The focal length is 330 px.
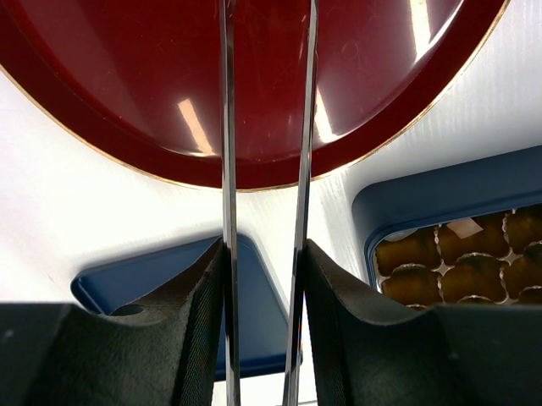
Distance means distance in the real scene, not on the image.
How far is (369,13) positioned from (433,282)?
203 millimetres

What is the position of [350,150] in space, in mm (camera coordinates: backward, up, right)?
(-217, 36, 51)

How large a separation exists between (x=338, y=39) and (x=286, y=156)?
8.1 centimetres

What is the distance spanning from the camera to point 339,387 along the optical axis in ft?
0.241

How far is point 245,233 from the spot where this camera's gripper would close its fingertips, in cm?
13.2

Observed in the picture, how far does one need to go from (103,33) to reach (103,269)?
0.202m

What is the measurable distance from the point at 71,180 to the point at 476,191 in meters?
0.292

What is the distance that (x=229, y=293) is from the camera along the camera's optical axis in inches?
5.14

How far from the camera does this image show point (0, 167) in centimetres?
25.9

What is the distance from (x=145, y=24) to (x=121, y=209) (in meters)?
0.144

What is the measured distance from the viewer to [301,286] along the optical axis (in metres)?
0.131

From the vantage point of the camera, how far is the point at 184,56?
0.681ft

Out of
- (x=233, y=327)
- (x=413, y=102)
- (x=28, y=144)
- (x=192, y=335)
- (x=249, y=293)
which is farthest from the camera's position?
(x=249, y=293)

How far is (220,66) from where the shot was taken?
209mm

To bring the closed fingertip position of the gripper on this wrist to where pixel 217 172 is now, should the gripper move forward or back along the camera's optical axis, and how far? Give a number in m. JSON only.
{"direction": "forward", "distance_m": 0.088}

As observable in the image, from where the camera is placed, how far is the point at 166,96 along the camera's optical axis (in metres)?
0.221

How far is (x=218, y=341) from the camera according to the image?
0.332ft

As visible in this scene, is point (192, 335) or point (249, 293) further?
point (249, 293)

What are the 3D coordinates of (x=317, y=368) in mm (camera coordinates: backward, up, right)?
(-91, -45, 12)

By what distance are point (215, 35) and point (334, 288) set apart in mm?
175

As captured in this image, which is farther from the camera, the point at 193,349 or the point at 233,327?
the point at 233,327

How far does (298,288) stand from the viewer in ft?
0.444

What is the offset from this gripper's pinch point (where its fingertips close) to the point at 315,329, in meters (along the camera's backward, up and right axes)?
(0.056, -0.017, 0.016)

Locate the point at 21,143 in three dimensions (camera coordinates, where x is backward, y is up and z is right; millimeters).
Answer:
(-247, 46, -188)

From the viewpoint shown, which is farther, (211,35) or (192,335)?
(211,35)

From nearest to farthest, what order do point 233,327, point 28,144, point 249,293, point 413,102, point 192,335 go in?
point 192,335, point 233,327, point 413,102, point 28,144, point 249,293

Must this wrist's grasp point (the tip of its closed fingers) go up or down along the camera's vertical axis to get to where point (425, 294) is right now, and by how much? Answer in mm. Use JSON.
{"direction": "down", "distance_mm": 54}
